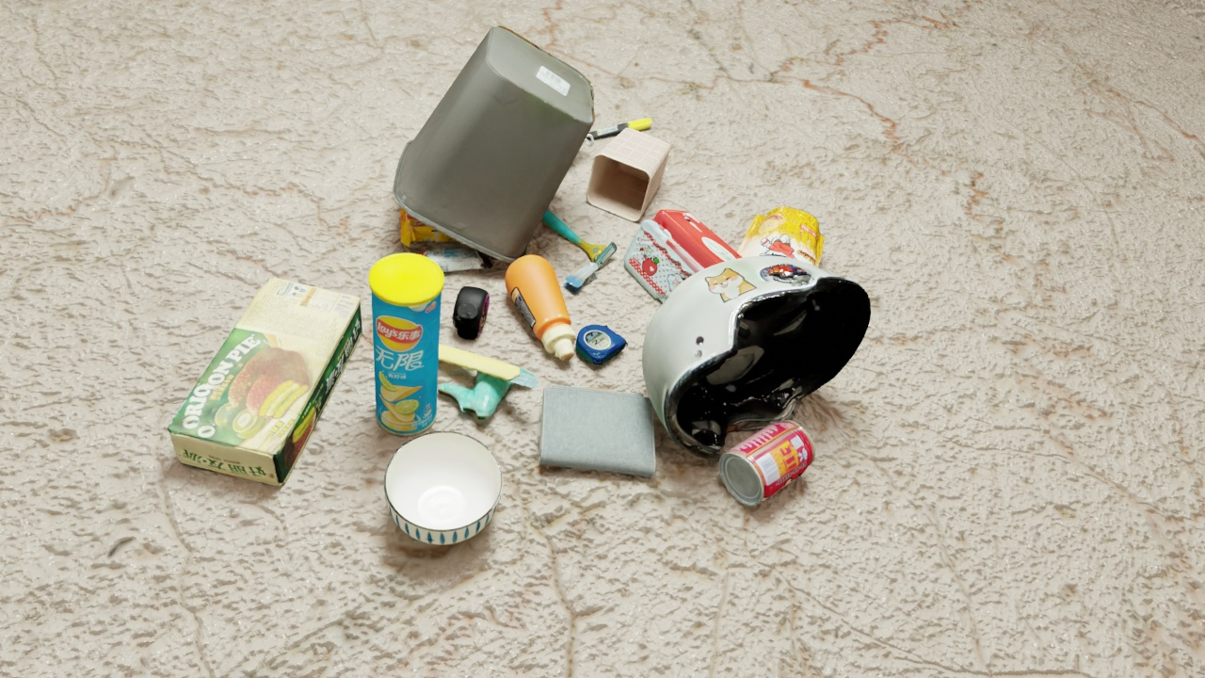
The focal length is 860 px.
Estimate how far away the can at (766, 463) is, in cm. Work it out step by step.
Edges: (726, 488), (807, 434)
Actual span ≈ 11.0 cm
Apparent span = √((807 - 726)² + (488 - 434)²) = 97 px
Distance = focal length · actual span / apparent span = 860 · 11.0 / 97 = 97.5 cm
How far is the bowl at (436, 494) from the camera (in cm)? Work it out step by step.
Edges: (384, 488), (501, 488)
Actual span ≈ 11.9 cm
Apparent span = 501 - 384 = 117 px
Distance = focal length · actual span / apparent span = 860 · 11.9 / 117 = 87.5 cm
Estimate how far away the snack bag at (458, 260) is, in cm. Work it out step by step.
Edges: (424, 253), (492, 264)
Actual span ≈ 9.2 cm
Apparent span = √((492 - 424)² + (264 - 253)²) = 69 px
Distance = focal length · actual span / apparent span = 860 · 9.2 / 69 = 114.7 cm
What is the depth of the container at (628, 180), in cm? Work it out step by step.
Edges: (644, 132), (610, 213)
Actual span ≈ 13.1 cm
Apparent span = √((644 - 610)² + (213 - 132)²) = 88 px
Distance = focal length · actual span / apparent span = 860 · 13.1 / 88 = 128.0 cm
